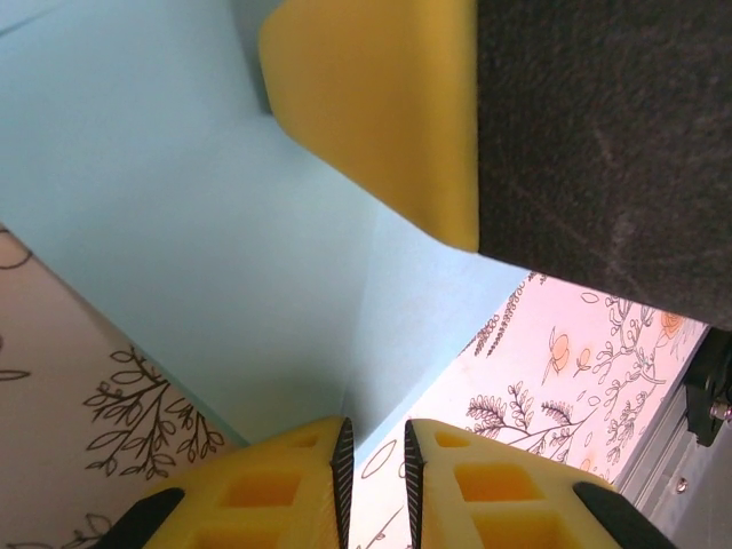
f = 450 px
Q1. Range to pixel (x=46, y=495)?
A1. Around 6.3 centimeters.

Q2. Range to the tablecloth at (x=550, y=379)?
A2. Around 14.9 centimeters.

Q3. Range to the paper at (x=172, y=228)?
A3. Around 6.6 centimeters.

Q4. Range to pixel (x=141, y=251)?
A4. Around 6.4 centimeters.

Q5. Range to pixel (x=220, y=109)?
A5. Around 6.7 centimeters.

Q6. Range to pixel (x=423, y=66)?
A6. Around 4.2 centimeters.

